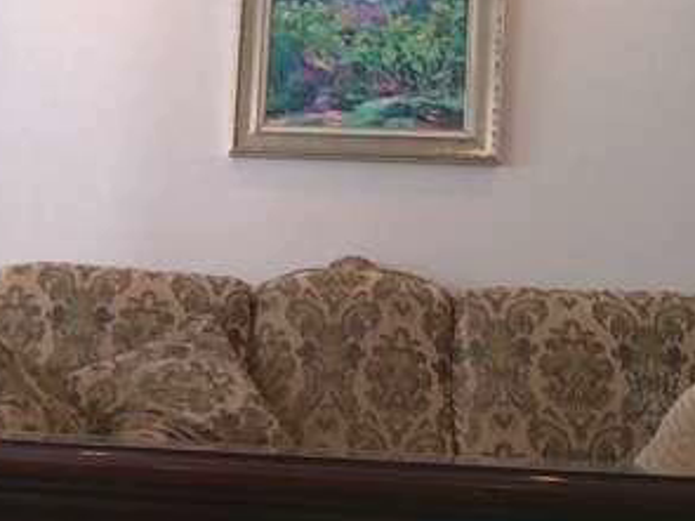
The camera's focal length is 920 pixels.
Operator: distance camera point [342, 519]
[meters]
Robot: 0.57
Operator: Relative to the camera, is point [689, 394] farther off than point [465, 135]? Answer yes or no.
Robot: No
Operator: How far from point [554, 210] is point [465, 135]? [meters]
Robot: 0.34
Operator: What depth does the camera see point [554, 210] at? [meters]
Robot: 2.77
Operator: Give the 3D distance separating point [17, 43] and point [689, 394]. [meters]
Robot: 2.16
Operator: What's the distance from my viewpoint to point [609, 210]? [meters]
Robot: 2.77
